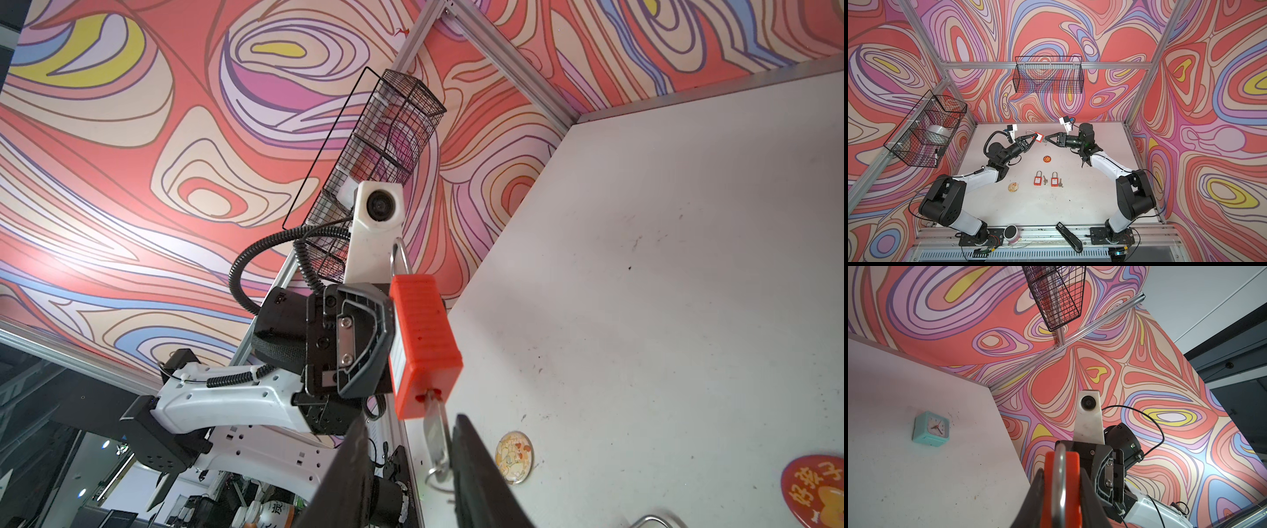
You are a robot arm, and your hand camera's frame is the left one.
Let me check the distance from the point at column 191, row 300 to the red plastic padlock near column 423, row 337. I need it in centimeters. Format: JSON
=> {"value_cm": 76}
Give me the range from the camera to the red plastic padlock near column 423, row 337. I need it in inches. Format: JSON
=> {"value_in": 4}
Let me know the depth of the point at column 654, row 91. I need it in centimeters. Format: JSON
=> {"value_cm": 49}
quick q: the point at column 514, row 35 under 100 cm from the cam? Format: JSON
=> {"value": true}
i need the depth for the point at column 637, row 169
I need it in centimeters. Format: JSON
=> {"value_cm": 44}
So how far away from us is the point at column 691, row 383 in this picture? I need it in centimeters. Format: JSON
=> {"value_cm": 27}
